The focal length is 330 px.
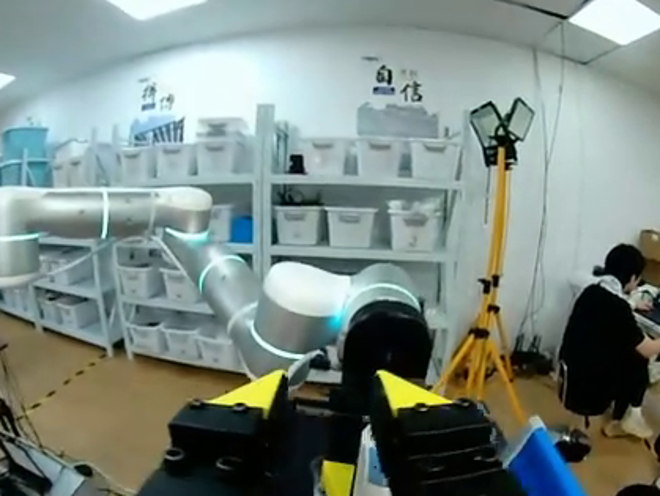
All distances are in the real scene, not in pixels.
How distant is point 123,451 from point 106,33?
9.730ft

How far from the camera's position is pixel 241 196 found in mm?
2330

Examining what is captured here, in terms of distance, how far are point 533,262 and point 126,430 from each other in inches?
119.24

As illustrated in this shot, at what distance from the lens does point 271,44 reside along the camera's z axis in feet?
7.34

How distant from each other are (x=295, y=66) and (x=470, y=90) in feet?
4.37

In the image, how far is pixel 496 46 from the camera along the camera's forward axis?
6.748 ft

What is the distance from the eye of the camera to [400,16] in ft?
6.48

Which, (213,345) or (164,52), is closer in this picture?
(213,345)

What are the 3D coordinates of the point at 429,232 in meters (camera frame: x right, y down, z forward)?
(0.563, -0.091, 1.831)

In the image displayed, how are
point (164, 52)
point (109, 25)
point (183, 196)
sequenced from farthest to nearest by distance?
point (164, 52) > point (109, 25) > point (183, 196)

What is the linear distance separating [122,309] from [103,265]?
0.45 metres

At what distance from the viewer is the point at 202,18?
193.3 centimetres

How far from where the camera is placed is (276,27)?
221.9 centimetres

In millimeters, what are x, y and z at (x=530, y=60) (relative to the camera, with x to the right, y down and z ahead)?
(1629, -1544, 2038)

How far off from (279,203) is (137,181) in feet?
3.34

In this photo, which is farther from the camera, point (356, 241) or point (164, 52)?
point (164, 52)

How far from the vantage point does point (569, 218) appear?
2189 mm

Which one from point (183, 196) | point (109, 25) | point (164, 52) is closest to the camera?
point (183, 196)

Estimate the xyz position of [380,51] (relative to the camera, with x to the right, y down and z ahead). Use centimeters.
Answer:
(37.5, -148.3, 217.0)

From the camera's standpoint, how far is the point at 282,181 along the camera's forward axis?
1.86 metres

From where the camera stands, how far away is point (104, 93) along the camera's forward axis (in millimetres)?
2421

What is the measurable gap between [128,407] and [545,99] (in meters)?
3.75
